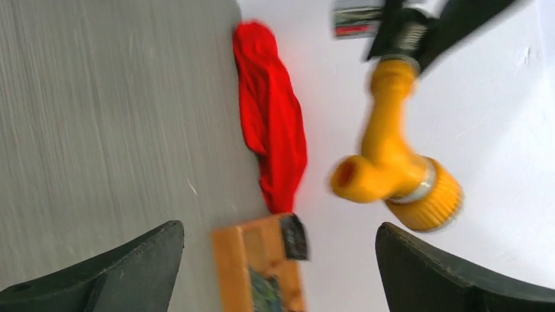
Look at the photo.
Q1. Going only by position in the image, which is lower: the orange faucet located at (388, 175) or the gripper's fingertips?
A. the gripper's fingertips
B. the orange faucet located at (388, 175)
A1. A.

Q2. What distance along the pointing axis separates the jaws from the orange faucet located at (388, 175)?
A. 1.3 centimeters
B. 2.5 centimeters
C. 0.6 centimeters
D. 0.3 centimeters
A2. B.

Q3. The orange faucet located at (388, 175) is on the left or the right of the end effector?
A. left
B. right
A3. B.

